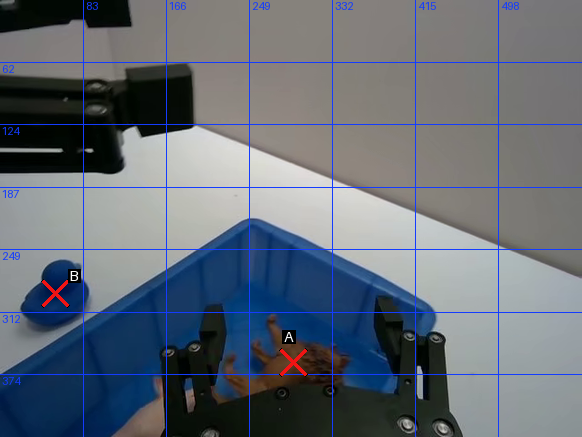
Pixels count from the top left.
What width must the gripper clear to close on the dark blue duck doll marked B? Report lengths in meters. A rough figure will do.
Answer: 0.04 meters
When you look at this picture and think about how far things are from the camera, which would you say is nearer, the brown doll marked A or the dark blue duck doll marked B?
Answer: The brown doll
